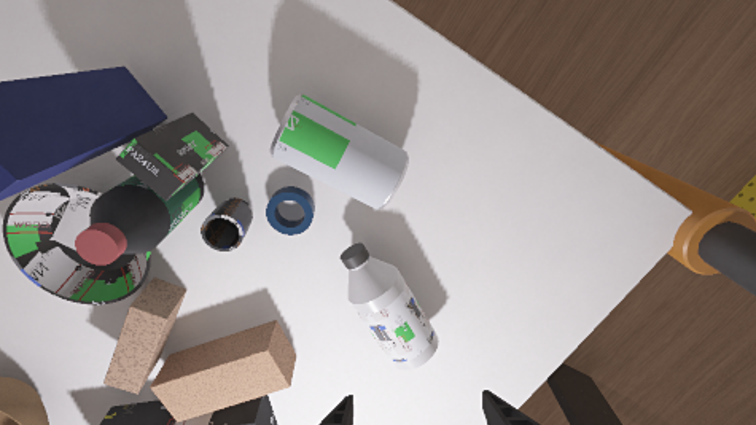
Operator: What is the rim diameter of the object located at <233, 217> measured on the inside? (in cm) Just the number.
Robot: 3.4
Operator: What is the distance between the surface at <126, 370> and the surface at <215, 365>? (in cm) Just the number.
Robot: 9.7
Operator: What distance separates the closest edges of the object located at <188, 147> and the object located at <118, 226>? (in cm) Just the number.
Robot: 2.1
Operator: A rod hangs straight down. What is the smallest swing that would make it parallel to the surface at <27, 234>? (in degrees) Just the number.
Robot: 36
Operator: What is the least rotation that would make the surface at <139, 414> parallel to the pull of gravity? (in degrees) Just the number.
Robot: 0
